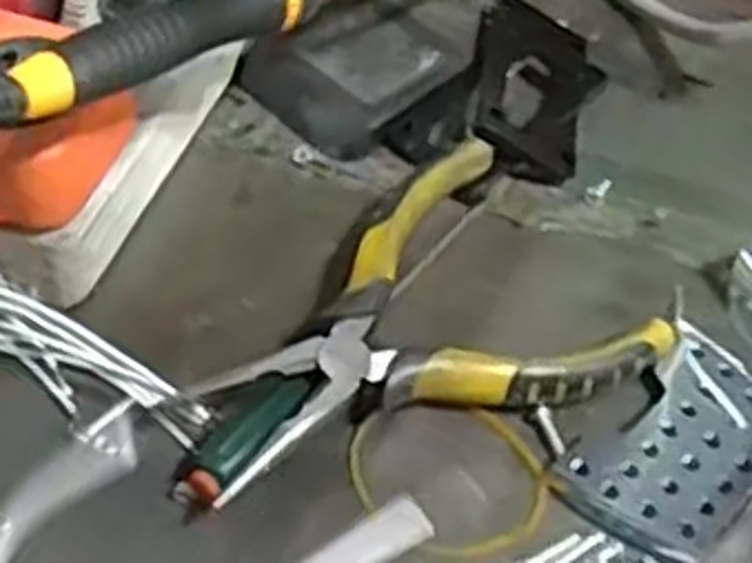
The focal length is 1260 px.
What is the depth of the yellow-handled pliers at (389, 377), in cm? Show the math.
Edge pixels: (175, 476), (492, 166)
Actual span across the view ≈ 13.6 cm
Apparent span = √((492 − 175)² + (476 − 166)²) = 443 px
Depth = focal length × actual span ÷ apparent span = 1260 × 13.6 ÷ 443 = 38.7 cm
